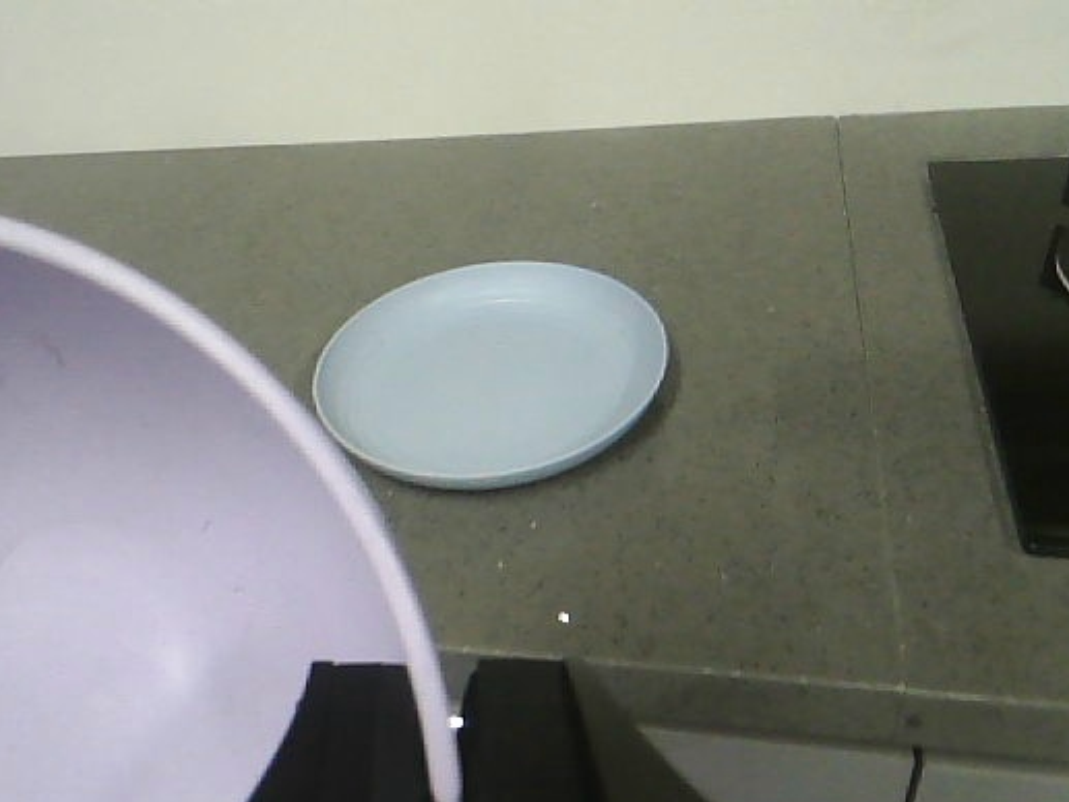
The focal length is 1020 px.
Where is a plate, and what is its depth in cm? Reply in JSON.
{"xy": [484, 377], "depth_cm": 65.3}
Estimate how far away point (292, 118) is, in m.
1.01
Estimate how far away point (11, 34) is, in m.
1.02
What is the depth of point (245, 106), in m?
1.01
